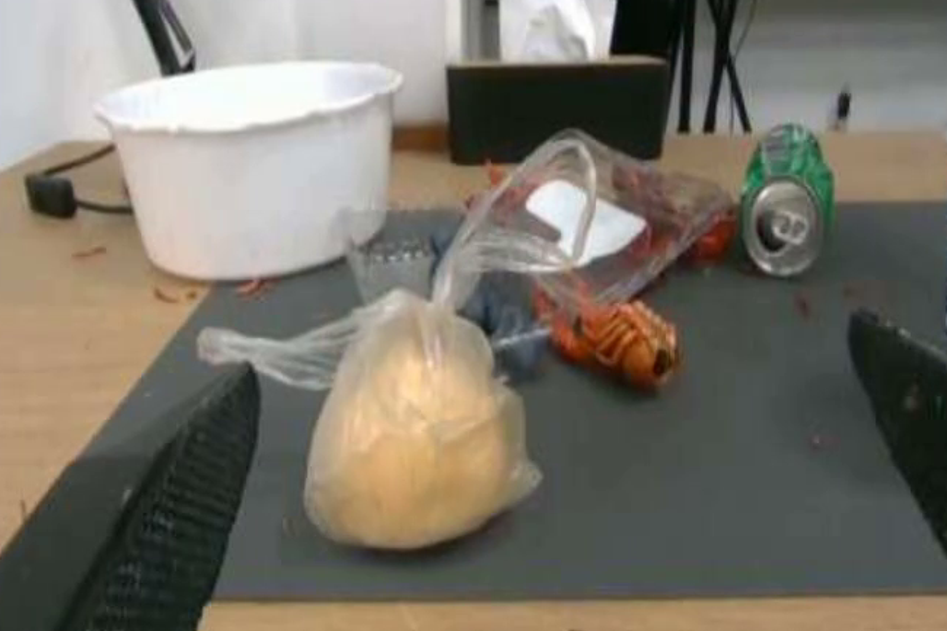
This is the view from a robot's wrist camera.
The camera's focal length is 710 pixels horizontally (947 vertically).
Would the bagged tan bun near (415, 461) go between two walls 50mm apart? nope
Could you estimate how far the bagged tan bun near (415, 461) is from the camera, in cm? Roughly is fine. 26
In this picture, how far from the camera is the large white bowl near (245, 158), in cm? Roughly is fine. 47
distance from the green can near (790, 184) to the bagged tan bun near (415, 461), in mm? 338
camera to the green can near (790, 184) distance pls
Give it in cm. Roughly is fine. 48
